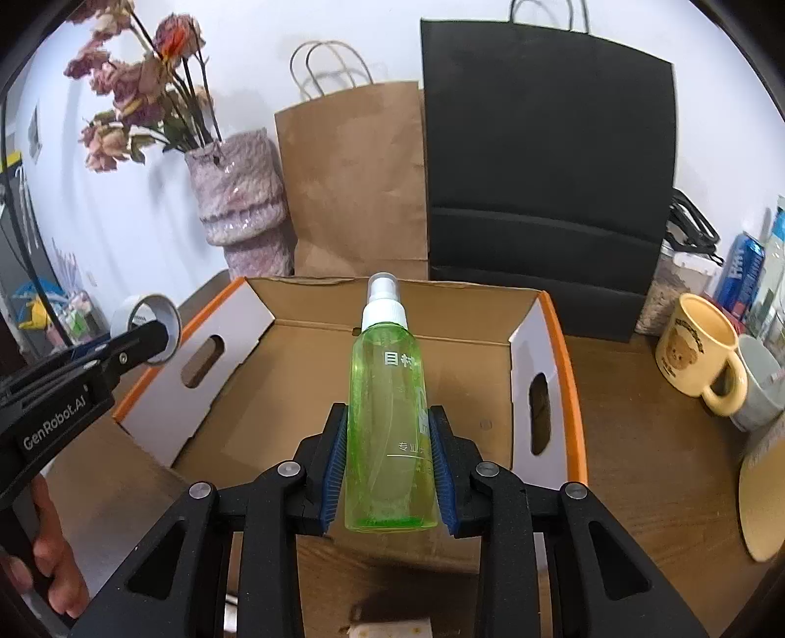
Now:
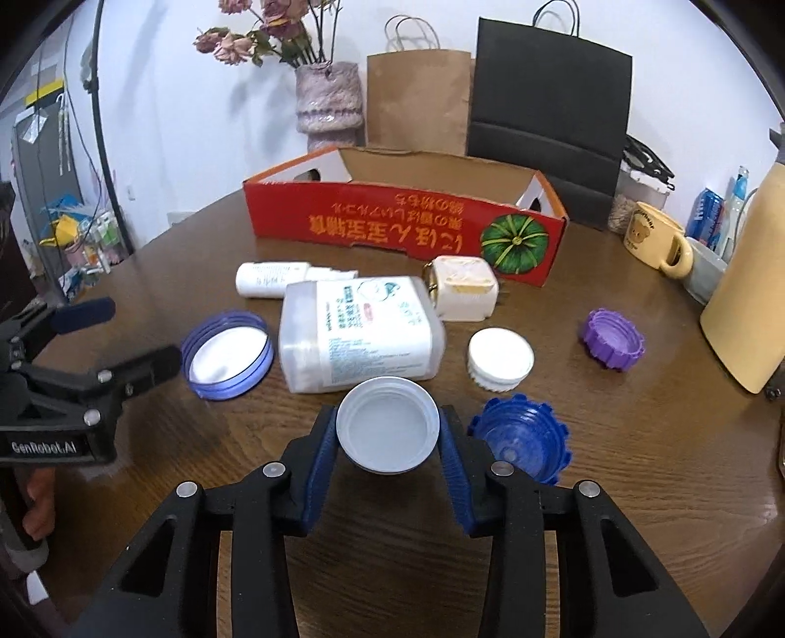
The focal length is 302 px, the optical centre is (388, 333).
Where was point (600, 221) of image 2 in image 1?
[626, 331]
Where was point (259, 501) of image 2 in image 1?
on the gripper
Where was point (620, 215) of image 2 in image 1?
[652, 313]
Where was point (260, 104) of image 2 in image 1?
[177, 190]
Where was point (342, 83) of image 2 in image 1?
[240, 167]
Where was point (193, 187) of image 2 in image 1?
[141, 282]
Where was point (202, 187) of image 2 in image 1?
[149, 283]
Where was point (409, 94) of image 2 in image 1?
[335, 167]
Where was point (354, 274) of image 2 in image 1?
hidden
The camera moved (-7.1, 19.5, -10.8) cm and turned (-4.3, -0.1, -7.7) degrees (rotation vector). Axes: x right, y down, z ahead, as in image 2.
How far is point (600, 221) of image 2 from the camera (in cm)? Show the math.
Match in image 1: (626, 331)
Lens distortion: too large to triangulate
Estimated depth ≈ 37.8 cm
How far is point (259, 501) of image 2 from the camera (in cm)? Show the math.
Match in image 1: it moves with the camera, so can't triangulate
Estimated depth ≈ 6.0 cm
